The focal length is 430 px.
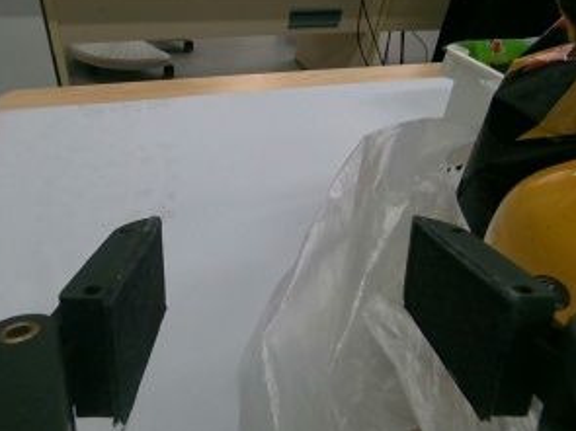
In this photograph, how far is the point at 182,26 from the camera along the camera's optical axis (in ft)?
4.542

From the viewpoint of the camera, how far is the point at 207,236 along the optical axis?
0.933ft

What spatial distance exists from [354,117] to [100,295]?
1.352 ft

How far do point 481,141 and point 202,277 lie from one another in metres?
0.165

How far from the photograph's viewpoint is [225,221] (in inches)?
11.75

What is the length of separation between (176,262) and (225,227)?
0.152ft

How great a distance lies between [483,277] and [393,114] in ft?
1.363

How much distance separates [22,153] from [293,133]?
0.778 feet

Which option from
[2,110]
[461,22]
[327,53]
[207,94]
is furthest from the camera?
[327,53]

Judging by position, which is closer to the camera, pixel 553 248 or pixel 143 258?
pixel 143 258

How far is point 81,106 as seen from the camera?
0.391 metres

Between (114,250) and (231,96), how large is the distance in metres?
0.391

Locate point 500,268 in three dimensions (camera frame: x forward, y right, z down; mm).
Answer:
(81, 38, 10)

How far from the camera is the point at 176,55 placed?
204.7 centimetres

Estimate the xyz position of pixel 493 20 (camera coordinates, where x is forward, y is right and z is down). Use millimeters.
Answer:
(1443, 653, -628)

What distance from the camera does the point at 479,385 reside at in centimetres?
7.8

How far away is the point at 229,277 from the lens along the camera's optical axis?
25.9 cm

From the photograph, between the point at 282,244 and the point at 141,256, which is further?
the point at 282,244

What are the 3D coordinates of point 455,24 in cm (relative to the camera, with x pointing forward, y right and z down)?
(153.8, 57.4, -66.1)

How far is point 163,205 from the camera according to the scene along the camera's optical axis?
0.301m

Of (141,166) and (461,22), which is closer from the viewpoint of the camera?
(141,166)

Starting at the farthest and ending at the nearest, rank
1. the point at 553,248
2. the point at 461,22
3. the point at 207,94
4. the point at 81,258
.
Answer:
the point at 461,22 > the point at 207,94 > the point at 81,258 > the point at 553,248

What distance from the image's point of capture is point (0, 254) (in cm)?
24.3
